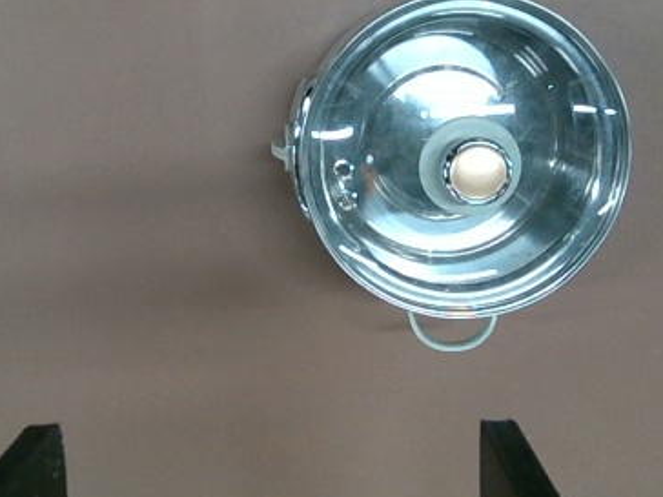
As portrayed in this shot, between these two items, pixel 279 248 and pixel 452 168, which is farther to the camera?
pixel 279 248

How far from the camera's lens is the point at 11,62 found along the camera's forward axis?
0.618 metres

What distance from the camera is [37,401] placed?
703 mm

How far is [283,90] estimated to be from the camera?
0.624 meters

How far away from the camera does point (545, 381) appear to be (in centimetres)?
69.6

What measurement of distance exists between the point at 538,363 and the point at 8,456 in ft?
2.017

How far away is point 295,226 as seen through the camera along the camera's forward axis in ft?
2.156

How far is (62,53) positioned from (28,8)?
1.96 inches

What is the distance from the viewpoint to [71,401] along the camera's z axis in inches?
27.67

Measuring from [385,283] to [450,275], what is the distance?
0.060m

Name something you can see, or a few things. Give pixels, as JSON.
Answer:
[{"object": "glass-lidded steel pot", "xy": [465, 172]}]

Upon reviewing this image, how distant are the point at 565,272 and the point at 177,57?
375 mm

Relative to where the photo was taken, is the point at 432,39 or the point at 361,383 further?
the point at 361,383

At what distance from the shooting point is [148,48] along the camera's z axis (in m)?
0.614

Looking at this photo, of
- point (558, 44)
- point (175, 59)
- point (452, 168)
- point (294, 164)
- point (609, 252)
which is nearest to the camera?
point (452, 168)

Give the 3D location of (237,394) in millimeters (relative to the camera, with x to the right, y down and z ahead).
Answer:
(-91, 140, 701)

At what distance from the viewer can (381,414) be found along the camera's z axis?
706mm

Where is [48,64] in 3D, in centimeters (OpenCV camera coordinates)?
(-25.6, -16.6, 61.9)
